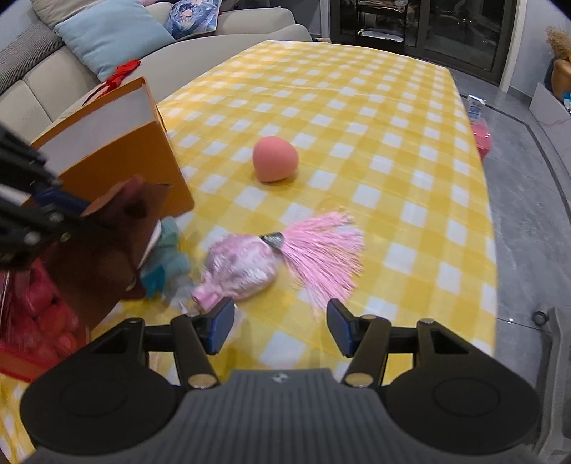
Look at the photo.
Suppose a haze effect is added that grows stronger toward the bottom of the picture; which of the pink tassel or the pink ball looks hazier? the pink tassel
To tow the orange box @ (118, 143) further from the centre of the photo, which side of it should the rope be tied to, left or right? left
